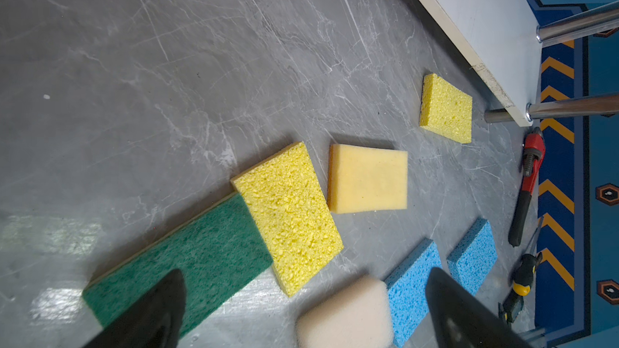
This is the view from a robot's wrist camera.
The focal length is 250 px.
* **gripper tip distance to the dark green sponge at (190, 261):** 5 inches
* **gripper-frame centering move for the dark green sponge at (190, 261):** 3 inches to the left / 3 inches down
